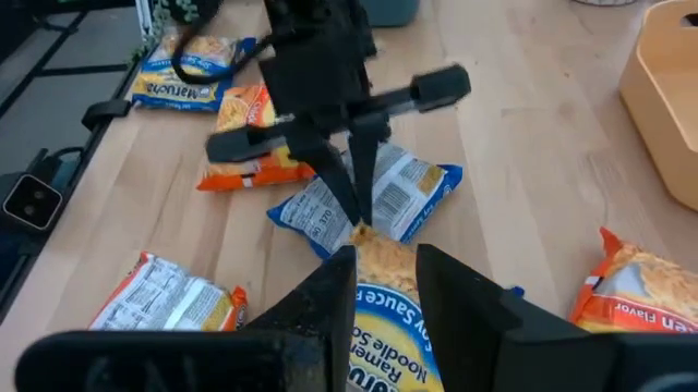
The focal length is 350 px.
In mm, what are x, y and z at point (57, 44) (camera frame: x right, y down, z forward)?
(-1801, -949, 2149)

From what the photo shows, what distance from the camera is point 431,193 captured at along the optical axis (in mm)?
291

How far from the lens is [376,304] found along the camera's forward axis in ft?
0.72

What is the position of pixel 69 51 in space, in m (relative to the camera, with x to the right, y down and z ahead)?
(-1.680, -0.878, 2.089)

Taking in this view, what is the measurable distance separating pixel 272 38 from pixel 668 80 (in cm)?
41.0

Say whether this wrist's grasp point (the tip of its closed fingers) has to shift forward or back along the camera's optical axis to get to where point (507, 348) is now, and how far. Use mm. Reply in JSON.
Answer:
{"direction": "back", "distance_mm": 54}

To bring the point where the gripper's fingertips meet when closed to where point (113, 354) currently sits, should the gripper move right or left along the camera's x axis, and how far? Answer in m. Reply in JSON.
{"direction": "left", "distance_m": 0.034}

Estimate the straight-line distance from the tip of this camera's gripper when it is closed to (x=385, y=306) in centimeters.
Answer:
12.0

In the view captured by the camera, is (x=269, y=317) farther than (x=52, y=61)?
No

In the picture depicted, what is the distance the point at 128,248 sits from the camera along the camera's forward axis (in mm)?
327

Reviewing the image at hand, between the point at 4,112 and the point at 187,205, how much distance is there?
220.2 centimetres

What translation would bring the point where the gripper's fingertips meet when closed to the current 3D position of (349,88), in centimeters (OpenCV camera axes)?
(-1.1, -8.0, 8.9)

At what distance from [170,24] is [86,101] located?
1674 millimetres

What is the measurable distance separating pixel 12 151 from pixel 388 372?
214.1cm

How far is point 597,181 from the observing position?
0.32 metres

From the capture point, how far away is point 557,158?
0.34 metres

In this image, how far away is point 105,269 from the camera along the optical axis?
0.32m

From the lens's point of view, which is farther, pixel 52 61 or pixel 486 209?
pixel 52 61

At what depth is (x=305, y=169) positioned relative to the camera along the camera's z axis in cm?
33.9

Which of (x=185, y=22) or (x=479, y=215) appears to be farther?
(x=185, y=22)

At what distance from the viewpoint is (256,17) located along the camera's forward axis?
529mm

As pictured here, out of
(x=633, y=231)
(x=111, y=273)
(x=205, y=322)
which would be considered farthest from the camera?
(x=111, y=273)

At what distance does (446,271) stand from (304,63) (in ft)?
0.47

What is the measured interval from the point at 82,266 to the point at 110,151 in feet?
0.47

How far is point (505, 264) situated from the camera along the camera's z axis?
28.4 cm

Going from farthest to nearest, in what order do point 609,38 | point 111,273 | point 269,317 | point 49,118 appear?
point 49,118 → point 609,38 → point 111,273 → point 269,317

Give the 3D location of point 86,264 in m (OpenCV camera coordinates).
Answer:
(-0.243, 0.061, 0.323)
